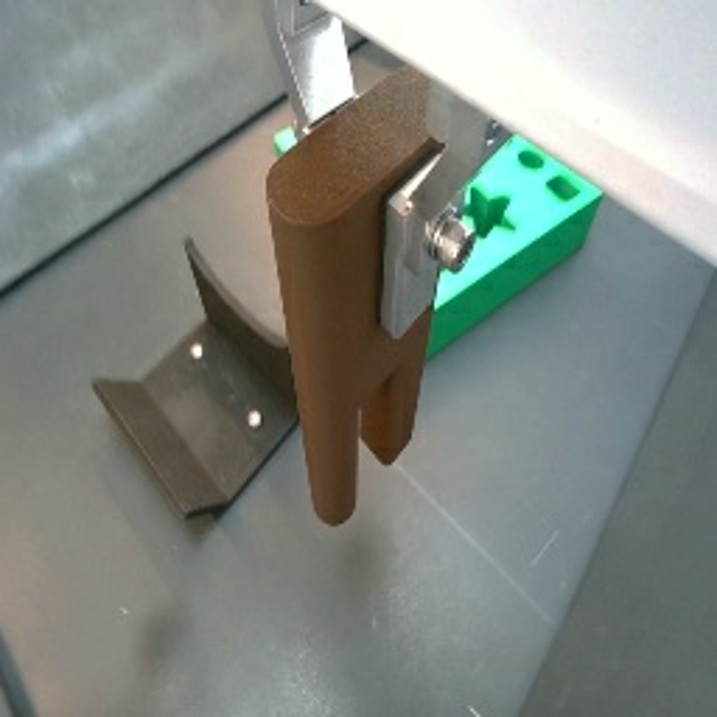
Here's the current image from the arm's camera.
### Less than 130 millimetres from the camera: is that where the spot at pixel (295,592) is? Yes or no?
No

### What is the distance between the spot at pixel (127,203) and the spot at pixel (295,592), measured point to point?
About 367 millimetres

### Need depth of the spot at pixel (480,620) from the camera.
About 283 millimetres

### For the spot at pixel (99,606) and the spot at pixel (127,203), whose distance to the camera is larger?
The spot at pixel (127,203)

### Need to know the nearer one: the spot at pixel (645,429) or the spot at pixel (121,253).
The spot at pixel (645,429)

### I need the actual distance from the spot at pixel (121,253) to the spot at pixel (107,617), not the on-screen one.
About 273 millimetres

